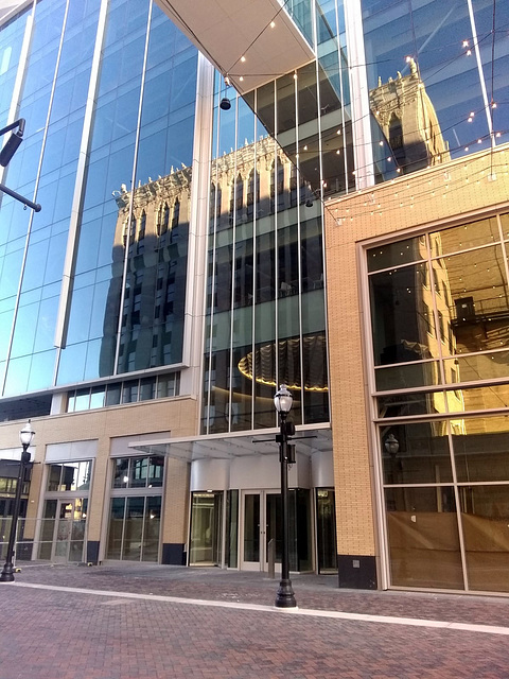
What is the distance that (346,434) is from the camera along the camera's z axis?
44.2 ft

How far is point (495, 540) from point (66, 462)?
19428 mm

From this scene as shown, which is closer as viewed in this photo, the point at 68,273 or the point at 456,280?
the point at 456,280

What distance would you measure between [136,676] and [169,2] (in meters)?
22.7

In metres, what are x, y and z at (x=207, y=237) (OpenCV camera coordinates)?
(-2.21, -4.80, 23.64)

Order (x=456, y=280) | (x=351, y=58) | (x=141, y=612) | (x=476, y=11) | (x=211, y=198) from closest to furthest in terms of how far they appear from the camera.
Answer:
(x=141, y=612) < (x=456, y=280) < (x=476, y=11) < (x=351, y=58) < (x=211, y=198)

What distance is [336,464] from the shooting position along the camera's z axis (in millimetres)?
13477

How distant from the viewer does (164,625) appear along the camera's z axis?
8.51m

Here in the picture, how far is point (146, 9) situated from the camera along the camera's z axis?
100ft

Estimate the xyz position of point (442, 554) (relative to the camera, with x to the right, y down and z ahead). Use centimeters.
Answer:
(440, 502, 1178)

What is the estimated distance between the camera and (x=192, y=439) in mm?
17453

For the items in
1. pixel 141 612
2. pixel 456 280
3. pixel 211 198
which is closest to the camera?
pixel 141 612

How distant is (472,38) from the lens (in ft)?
52.5

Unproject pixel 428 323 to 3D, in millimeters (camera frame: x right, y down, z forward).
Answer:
(4669, -440, 13492)

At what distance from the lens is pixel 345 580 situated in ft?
41.4

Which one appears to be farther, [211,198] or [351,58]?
[211,198]

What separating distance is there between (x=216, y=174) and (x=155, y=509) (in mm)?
15545

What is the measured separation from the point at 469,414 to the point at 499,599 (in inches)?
159

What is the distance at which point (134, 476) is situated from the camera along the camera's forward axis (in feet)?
71.9

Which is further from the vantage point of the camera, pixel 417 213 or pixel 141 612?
pixel 417 213

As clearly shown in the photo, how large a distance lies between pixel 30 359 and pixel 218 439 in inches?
596

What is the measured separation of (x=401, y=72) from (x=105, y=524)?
2111cm

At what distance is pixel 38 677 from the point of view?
18.5 feet
